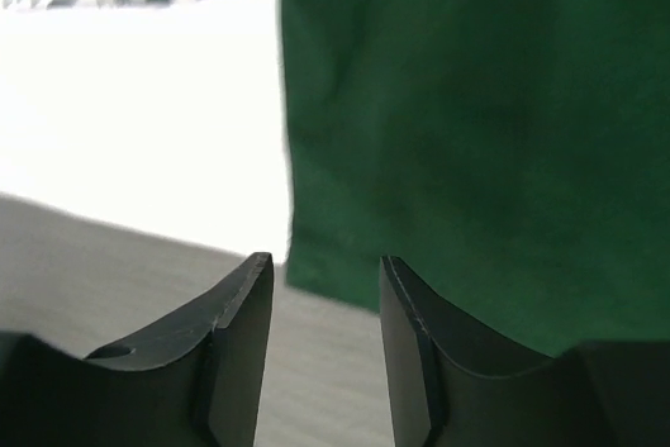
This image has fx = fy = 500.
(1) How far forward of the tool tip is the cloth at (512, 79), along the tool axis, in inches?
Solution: 2.3
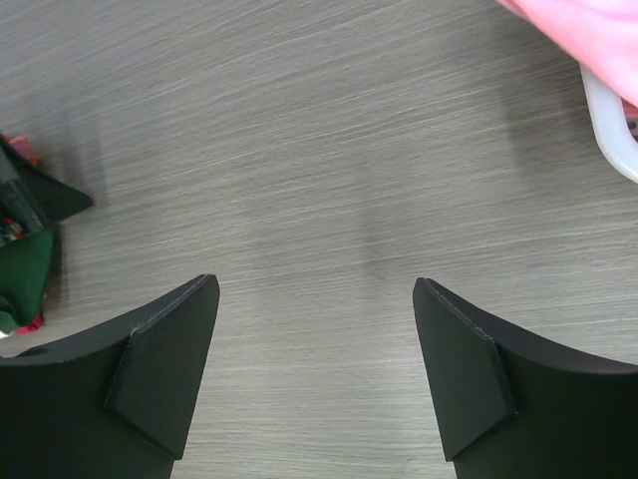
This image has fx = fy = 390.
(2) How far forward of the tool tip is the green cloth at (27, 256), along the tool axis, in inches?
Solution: 6.7
